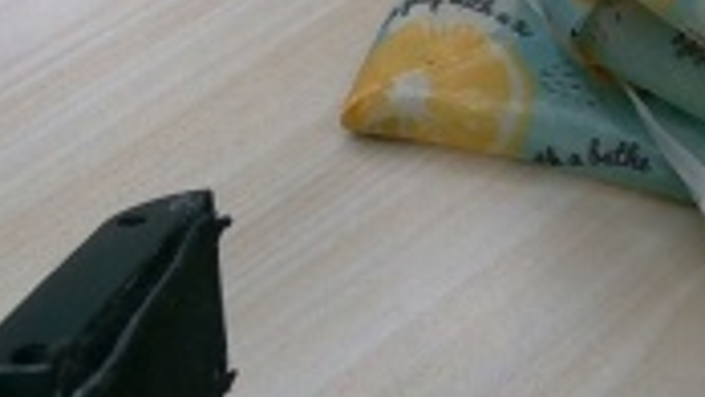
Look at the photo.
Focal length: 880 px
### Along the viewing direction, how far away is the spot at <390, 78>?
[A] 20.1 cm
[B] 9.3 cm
[A] 20.1 cm

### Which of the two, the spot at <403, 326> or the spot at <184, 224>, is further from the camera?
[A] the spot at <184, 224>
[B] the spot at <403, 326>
[B] the spot at <403, 326>

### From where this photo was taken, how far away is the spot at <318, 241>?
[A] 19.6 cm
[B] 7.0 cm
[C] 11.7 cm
[A] 19.6 cm

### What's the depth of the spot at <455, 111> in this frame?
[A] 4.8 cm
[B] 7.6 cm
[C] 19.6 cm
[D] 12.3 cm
[C] 19.6 cm

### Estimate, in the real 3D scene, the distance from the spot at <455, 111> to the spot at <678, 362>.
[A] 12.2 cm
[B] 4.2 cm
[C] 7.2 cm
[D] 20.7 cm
[C] 7.2 cm

